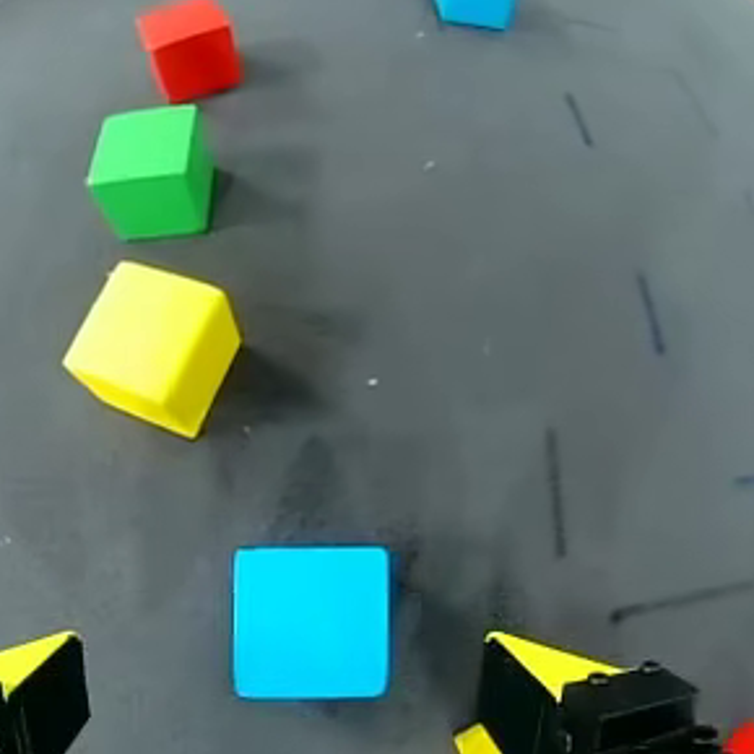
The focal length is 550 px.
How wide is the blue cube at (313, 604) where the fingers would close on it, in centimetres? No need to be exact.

3 centimetres

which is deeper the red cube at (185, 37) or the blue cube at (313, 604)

the red cube

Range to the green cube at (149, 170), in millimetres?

132 millimetres

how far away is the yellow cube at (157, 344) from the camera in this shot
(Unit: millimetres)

117 millimetres

